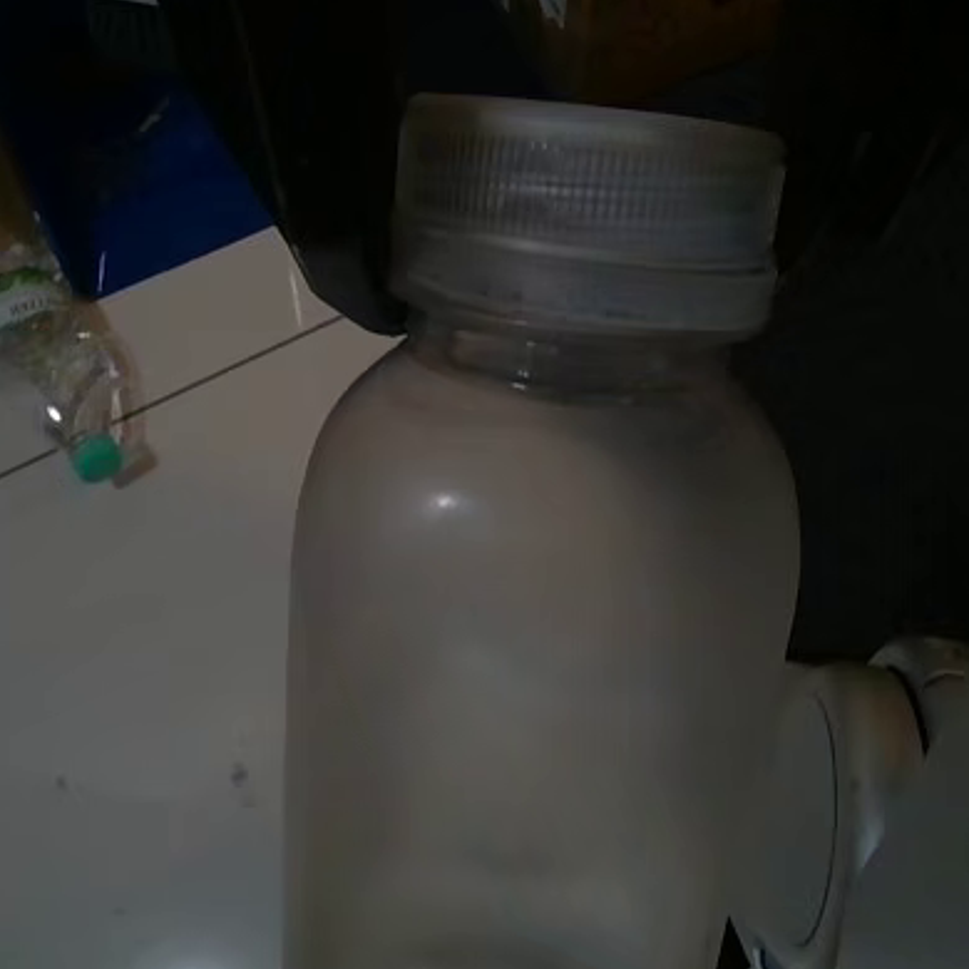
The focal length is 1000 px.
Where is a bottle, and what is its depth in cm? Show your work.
Location: (48, 359)
Opposite edges: (1, 387), (93, 323)
Apparent size = sqrt((93 - 1)^2 + (387 - 323)^2) = 112 px
Physical size: about 6.4 cm
Depth = focal length * physical size / apparent size = 1000 * 6.4 / 112 = 57.1 cm
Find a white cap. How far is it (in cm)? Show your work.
Location: (567, 217)
Opposite edges: (398, 204), (772, 233)
Apparent size = sqrt((772 - 398)^2 + (233 - 204)^2) = 375 px
Physical size: about 3.1 cm
Depth = focal length * physical size / apparent size = 1000 * 3.1 / 375 = 8.3 cm
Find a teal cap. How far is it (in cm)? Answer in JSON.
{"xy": [98, 458], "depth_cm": 55.0}
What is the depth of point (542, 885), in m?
0.108
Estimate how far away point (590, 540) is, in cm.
8.9
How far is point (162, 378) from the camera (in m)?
0.598
